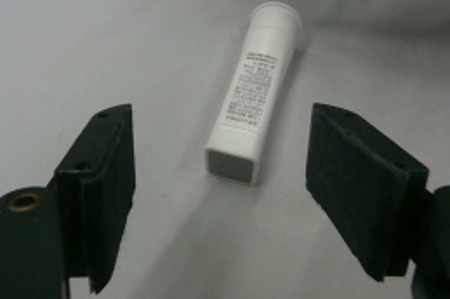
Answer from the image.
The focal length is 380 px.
Let's figure out how wide the tube is.
Answer:
0.8 inches
Find the depth of the tube.
A) 6.1 inches
B) 4.1 inches
Answer:
A
